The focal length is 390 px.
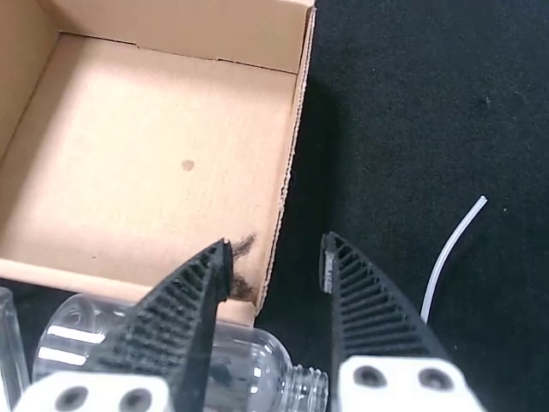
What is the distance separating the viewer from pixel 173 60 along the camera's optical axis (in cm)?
23.2

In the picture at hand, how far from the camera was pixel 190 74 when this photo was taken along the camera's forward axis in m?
0.229

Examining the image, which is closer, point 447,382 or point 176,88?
point 447,382

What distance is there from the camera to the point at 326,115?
0.729 ft

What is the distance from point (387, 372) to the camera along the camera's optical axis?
8.2cm

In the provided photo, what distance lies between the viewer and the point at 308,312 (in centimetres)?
18.5

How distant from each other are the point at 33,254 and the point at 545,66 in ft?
1.001

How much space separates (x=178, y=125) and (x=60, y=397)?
16.5 cm

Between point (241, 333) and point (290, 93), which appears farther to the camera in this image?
point (290, 93)

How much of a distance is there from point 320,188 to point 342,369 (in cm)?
13.1

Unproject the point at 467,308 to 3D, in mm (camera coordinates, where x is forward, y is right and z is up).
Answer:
(186, 94, -51)

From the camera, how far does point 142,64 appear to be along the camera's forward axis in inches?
9.10

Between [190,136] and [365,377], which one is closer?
[365,377]

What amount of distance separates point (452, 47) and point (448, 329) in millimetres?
165

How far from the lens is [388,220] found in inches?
7.91

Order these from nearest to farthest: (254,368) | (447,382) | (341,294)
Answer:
(447,382), (341,294), (254,368)

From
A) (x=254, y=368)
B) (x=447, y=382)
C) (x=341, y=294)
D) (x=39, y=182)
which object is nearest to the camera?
(x=447, y=382)

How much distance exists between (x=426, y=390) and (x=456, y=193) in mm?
150

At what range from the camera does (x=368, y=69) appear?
0.233m

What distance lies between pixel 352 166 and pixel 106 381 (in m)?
0.165

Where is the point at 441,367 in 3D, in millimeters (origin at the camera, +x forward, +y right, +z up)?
(83, 36, -35)

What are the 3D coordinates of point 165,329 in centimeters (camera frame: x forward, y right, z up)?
(9.3, -2.5, -3.0)

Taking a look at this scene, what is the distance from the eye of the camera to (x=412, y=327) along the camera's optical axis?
0.097 metres
